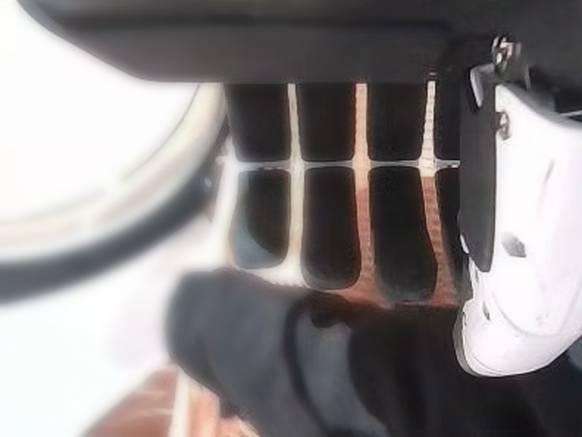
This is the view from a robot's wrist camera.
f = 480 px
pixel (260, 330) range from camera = 245 mm
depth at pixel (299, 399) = 229 mm
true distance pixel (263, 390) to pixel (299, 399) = 21 mm
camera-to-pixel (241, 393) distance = 251 mm
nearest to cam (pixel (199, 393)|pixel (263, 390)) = Pixel (263, 390)
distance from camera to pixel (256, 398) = 245 mm
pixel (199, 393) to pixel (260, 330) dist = 79 mm
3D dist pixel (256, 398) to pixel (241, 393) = 10 mm
